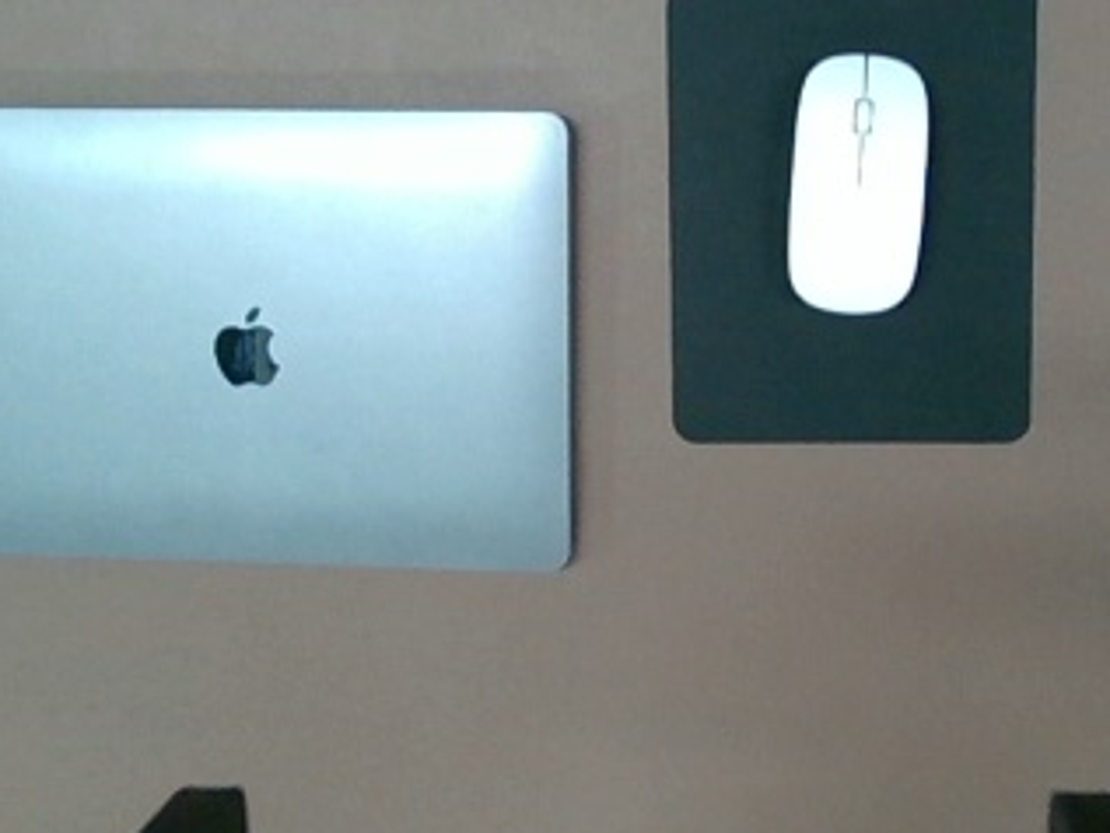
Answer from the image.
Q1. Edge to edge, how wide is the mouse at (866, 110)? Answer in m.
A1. 0.058

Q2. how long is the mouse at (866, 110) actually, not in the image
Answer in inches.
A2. 4.4

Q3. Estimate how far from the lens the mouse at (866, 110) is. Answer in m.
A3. 0.589

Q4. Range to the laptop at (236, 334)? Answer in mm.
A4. 625

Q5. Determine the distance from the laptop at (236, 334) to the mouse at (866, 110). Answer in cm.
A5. 30.5

